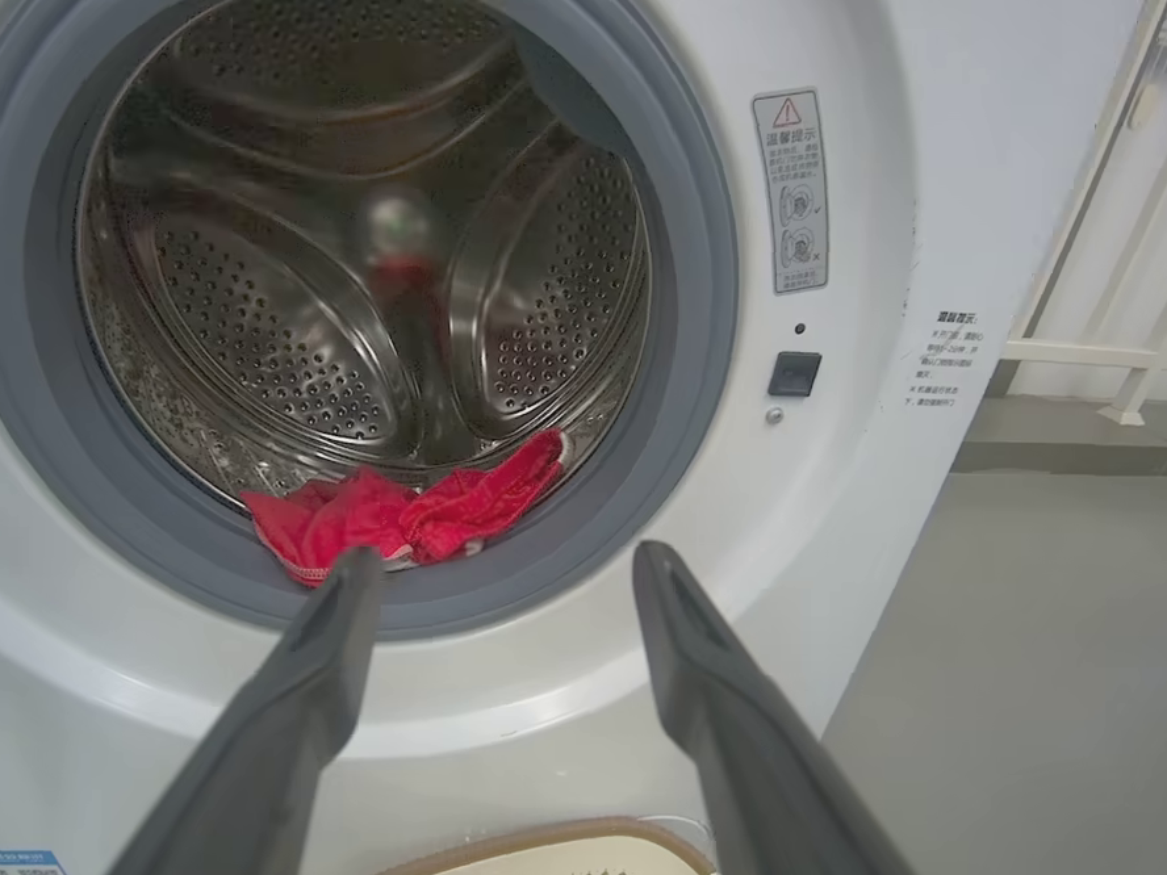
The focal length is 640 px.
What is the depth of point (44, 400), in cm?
27.9
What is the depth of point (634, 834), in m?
0.46
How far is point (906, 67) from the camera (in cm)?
23.2
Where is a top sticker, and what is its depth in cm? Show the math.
Location: (789, 113)
Edges: (784, 91), (807, 289)
Span in the image = sqrt((807 - 784)^2 + (289 - 91)^2) = 199 px
Physical span ≈ 8.2 cm
Depth = focal length * physical span / span in the image = 640 * 8.2 / 199 = 26.4 cm
